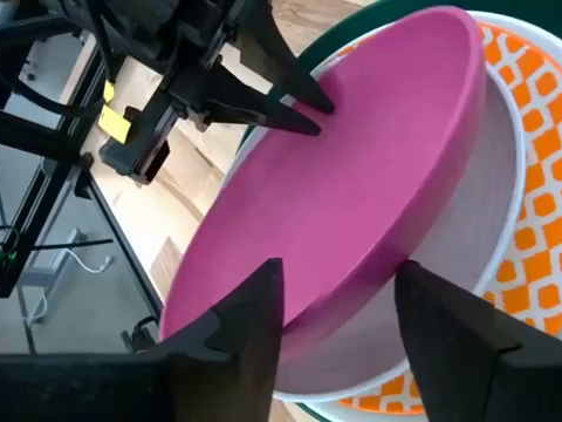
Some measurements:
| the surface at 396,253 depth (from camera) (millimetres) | 100 |
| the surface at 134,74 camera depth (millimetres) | 560 |
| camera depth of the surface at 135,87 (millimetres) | 546 |
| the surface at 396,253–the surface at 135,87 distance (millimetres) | 537 |
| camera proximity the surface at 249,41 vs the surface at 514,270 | surface at 514,270 |
